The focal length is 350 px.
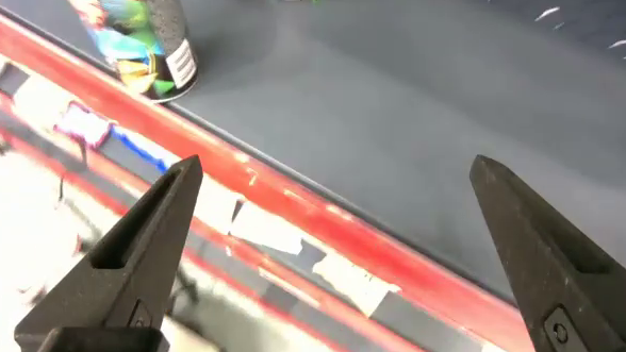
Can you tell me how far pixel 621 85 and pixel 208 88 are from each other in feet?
1.37

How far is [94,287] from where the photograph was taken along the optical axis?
72mm

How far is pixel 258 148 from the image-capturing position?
28.6cm

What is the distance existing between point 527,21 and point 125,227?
0.45 metres

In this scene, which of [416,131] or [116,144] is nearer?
[416,131]

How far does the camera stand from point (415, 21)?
38.2 centimetres

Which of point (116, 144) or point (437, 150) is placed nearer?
point (437, 150)

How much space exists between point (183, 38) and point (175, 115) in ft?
0.21

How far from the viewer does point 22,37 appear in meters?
0.33

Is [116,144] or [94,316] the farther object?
[116,144]

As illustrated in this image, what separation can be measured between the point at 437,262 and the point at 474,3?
305 mm

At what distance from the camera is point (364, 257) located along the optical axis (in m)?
0.28

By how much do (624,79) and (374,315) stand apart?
0.50 metres

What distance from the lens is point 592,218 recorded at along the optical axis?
29.1cm

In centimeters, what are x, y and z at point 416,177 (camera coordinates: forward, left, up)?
(29.0, -8.6, -0.1)

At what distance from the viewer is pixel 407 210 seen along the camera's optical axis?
27.5 cm

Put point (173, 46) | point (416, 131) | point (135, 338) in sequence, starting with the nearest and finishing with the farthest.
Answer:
point (135, 338) < point (173, 46) < point (416, 131)

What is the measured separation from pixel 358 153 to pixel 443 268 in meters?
0.11

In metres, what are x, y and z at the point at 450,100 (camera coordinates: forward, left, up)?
(0.335, -0.132, 0.072)

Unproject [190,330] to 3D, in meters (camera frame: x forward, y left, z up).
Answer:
(1.027, 0.364, -0.459)

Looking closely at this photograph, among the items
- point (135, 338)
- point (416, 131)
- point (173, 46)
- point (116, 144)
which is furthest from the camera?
point (116, 144)

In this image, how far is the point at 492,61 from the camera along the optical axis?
36.6 centimetres

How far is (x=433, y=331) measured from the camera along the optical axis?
640 millimetres
